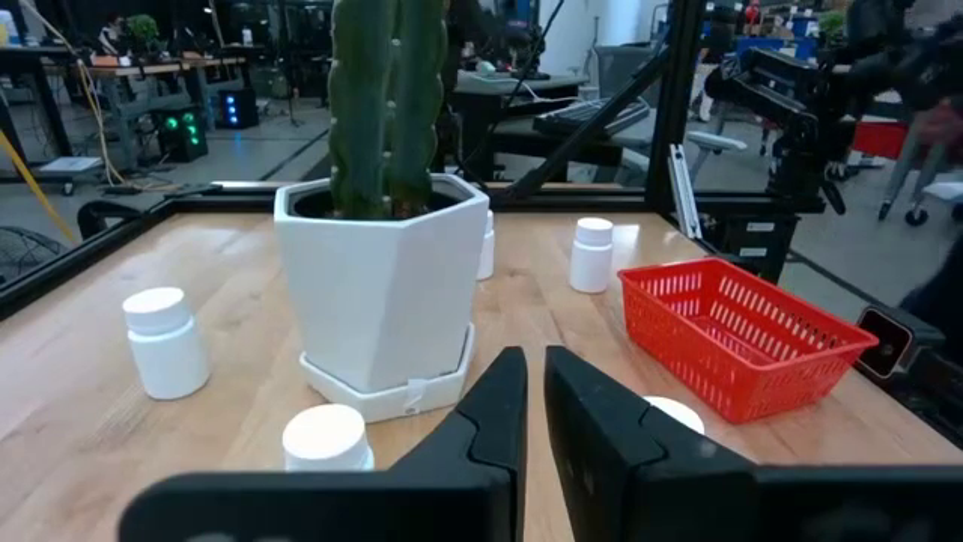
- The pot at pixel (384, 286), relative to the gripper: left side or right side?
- Left!
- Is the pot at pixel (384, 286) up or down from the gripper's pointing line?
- It's down in the gripper's frame.
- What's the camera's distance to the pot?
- Its depth is about 278 mm.
